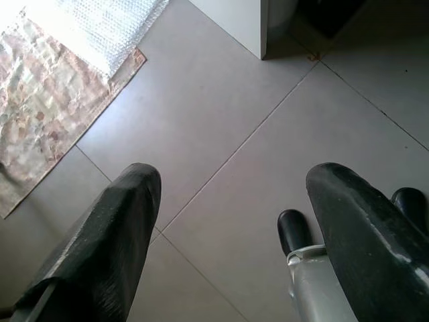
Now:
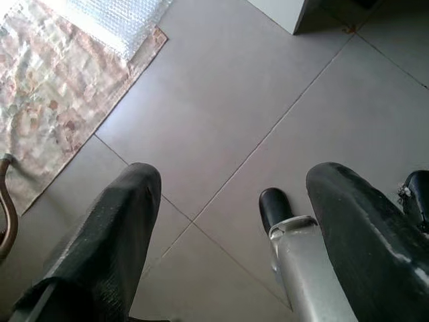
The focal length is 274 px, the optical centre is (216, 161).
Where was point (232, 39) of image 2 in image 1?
[205, 61]
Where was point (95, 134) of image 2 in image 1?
[76, 145]
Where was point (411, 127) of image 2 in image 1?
[370, 151]
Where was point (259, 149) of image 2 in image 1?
[226, 166]
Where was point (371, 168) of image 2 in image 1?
hidden
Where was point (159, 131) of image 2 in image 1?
[135, 145]
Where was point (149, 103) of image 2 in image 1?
[126, 118]
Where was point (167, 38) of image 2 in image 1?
[145, 59]
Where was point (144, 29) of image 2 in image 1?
[125, 50]
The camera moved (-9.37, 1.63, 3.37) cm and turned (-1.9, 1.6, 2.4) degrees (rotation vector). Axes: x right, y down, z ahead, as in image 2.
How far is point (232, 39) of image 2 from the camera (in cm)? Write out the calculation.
Same point in image 1: (205, 61)
Lens distortion: small
Without the rotation = (205, 61) rotated by (1.9, -1.6, -2.4) degrees = (193, 51)
Shift in x = 193 − 232 = -39 px
Pixels from centre = 193 − 216 = -23 px
Depth = (focal length × move right − pixels from centre × move ahead) / shift = (274 × (-9.37) − (-23) × 3.37) / (-39) = (-2567.38 − (-77.51)) / (-39) = -2489.87 / (-39) = 63.8 cm
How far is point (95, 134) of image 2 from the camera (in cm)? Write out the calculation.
Same point in image 1: (76, 145)
Lens distortion: small
Without the rotation = (76, 145) rotated by (1.9, -1.6, -2.4) degrees = (65, 142)
Shift in x = 65 − 95 = -30 px
Pixels from centre = 65 − 216 = -151 px
Depth = (focal length × move right − pixels from centre × move ahead) / shift = (274 × (-9.37) − (-151) × 3.37) / (-30) = (-2567.38 − (-508.87)) / (-30) = -2058.51 / (-30) = 68.6 cm
